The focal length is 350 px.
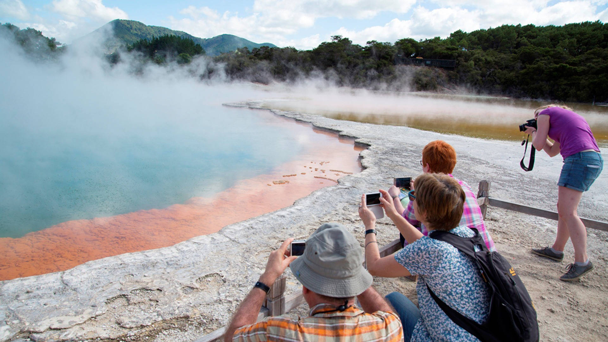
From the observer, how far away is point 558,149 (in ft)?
8.19

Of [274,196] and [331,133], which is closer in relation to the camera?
[274,196]

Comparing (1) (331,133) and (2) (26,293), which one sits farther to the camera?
(1) (331,133)

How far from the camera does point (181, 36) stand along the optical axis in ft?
136

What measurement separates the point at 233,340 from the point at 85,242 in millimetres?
2855

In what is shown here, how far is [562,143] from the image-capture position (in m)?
2.32

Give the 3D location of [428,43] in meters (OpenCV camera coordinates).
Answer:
(15.63, -15.93, 43.31)

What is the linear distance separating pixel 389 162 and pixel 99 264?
13.6ft

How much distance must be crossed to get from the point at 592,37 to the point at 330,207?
4607cm

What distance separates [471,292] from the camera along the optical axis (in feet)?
3.66

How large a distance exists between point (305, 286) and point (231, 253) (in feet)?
5.75

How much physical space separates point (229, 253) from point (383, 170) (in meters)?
2.92

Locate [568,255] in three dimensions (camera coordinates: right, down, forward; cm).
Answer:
(209, 67, 272)

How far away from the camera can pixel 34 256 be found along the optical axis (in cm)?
291

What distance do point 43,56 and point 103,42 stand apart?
28.9 meters

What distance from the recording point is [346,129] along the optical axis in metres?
8.55

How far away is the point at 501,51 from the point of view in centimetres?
4391

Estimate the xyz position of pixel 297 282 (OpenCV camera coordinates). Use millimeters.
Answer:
(-42, 723, 2232)

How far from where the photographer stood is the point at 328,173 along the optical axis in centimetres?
527

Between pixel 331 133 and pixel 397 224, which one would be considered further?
pixel 331 133

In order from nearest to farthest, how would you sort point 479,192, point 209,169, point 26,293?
point 26,293, point 479,192, point 209,169

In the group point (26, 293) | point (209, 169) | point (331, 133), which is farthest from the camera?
point (331, 133)

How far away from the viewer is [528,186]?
4473 mm
